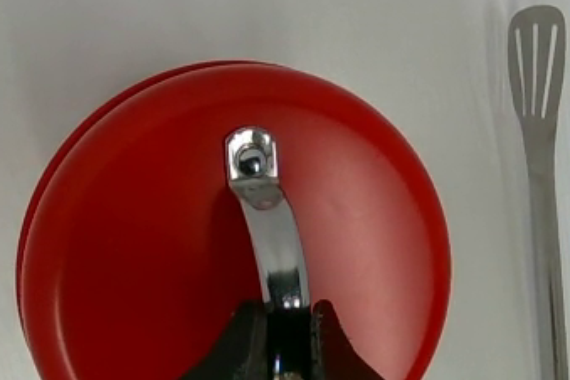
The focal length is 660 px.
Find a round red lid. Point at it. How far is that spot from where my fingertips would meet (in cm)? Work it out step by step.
Where the fingertips would meet: at (285, 317), depth ~ 14.9 cm
Round red lid: at (135, 258), depth ~ 14.9 cm
Ahead = object depth - fingertip depth = 14.9 - 14.9 = 0.0 cm
Right of the fingertips ~ -3.4 cm
Down from the fingertips ~ -1.3 cm
Distance = sqrt(ahead**2 + right**2 + down**2) = sqrt(0.0**2 + (-3.4)**2 + (-1.3)**2) = 3.6 cm
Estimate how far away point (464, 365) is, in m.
0.37
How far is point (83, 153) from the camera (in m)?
0.15
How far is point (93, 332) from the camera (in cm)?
15.0
